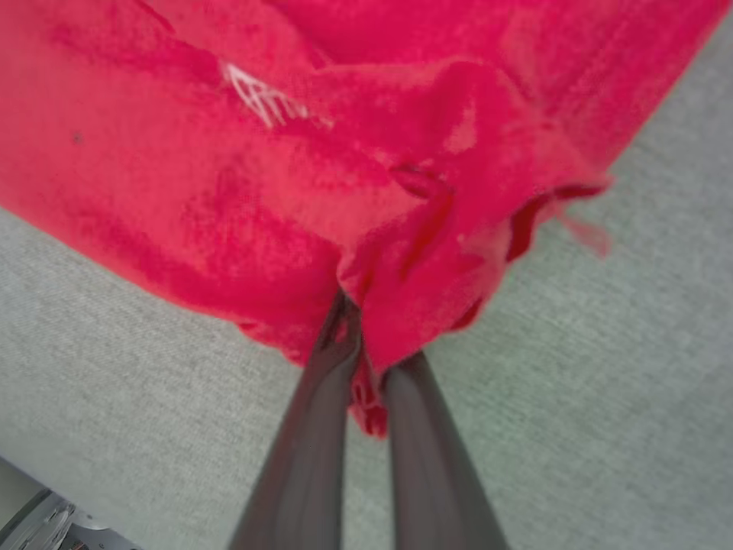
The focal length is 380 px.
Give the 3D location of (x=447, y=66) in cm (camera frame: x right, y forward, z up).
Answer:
(1.6, 7.5, 4.2)

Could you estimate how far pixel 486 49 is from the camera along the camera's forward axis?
0.257 ft

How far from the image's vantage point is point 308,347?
10.0 centimetres

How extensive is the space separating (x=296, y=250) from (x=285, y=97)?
36 millimetres

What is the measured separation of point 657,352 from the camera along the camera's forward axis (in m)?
0.09

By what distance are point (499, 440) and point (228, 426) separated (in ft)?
0.27

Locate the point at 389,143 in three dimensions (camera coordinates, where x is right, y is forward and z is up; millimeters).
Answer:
(5, 85, 30)

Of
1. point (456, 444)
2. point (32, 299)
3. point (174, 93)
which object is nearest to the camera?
point (456, 444)

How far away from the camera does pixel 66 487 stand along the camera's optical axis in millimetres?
149

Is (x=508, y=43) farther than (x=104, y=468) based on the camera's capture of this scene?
No

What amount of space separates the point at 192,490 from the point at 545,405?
12.0 cm

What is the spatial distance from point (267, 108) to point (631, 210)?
0.09 m

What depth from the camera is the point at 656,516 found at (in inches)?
4.22

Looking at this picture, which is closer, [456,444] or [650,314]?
[456,444]

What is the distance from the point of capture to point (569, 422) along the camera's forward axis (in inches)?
4.00

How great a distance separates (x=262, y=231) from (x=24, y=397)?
120mm

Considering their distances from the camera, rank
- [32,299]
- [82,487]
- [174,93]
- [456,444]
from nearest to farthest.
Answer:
[456,444] < [174,93] < [32,299] < [82,487]

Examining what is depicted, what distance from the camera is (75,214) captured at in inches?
3.90

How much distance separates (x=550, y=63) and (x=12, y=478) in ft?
1.55

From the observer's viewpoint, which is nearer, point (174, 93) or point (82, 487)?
point (174, 93)

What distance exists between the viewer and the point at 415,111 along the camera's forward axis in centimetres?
8.0

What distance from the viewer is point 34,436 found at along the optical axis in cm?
13.9

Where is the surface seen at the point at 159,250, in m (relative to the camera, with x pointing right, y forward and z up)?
(-0.056, 0.099, 0.007)
